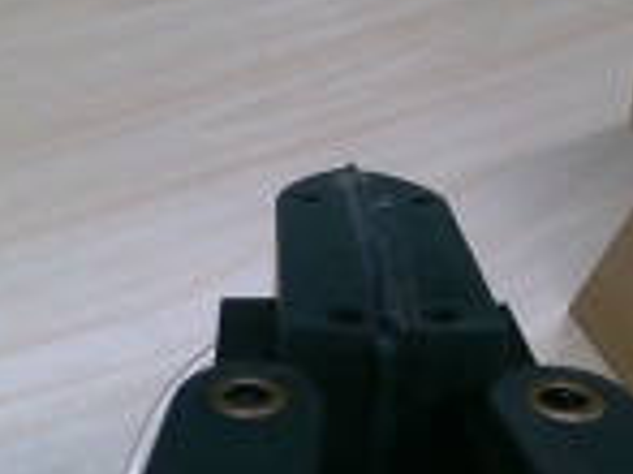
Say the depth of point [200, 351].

255 millimeters

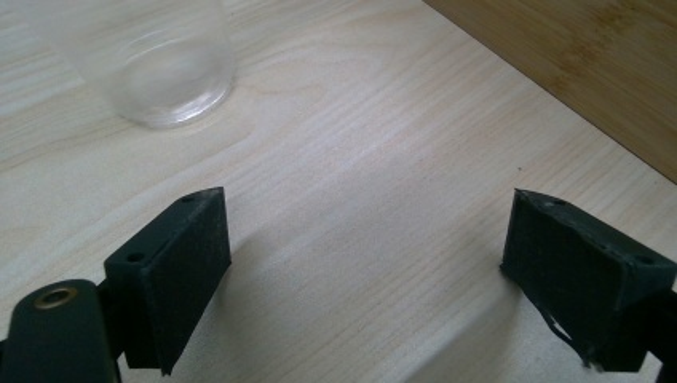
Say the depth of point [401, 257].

102 millimeters

